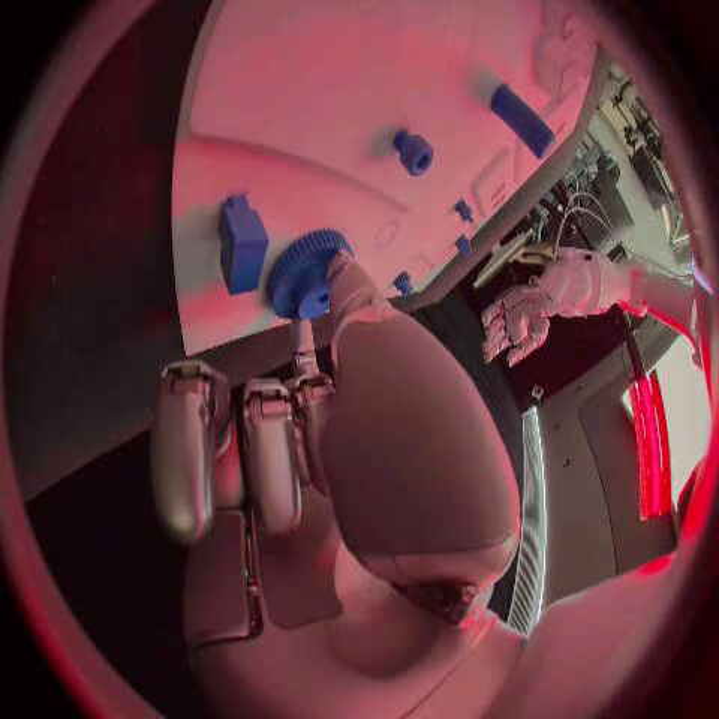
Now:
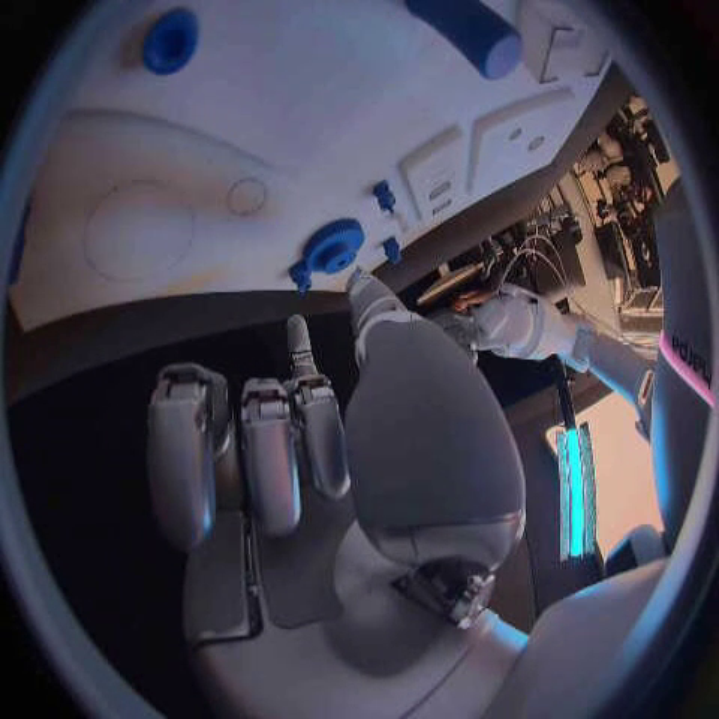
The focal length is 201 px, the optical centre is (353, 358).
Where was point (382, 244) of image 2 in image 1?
[455, 243]
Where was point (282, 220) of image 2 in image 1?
[401, 245]
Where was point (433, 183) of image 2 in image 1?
[493, 189]
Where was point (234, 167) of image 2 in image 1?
[386, 215]
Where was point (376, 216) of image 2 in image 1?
[455, 224]
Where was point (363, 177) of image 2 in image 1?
[450, 202]
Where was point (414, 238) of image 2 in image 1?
[477, 230]
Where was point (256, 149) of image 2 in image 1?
[400, 201]
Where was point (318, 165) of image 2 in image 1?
[428, 203]
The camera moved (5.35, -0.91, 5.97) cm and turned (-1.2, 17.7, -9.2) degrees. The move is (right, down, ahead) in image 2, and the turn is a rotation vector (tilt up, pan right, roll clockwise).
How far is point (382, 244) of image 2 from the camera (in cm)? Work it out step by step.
Same point in image 1: (455, 243)
Lens distortion: too large to triangulate
Depth by eye ≈ 24.9 cm
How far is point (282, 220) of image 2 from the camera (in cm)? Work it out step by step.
Same point in image 1: (401, 245)
Lens distortion: too large to triangulate
Depth by eye ≈ 12.3 cm
